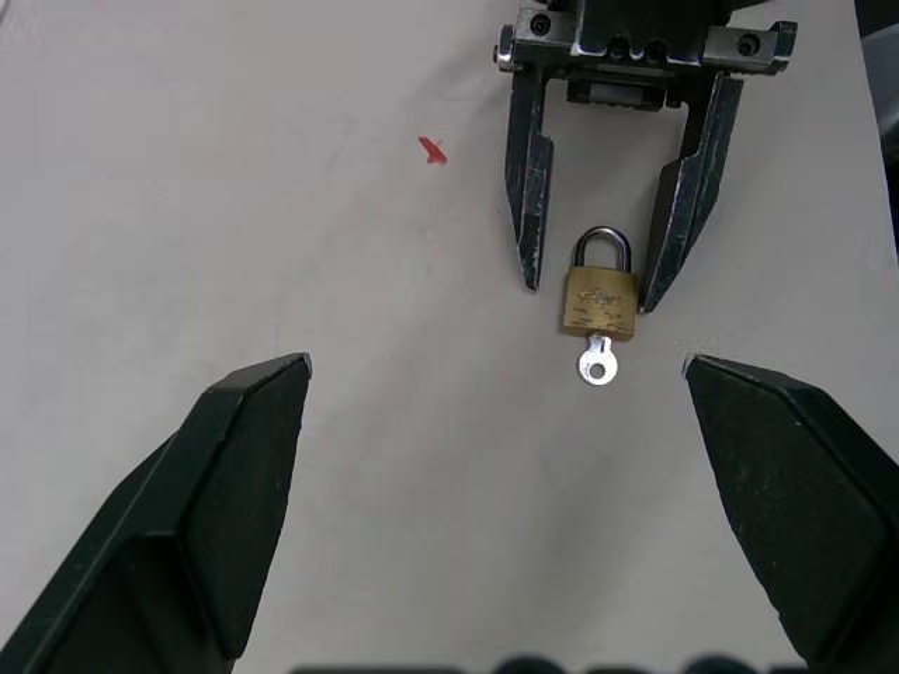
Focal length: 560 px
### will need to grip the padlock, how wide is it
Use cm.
~2.3 cm

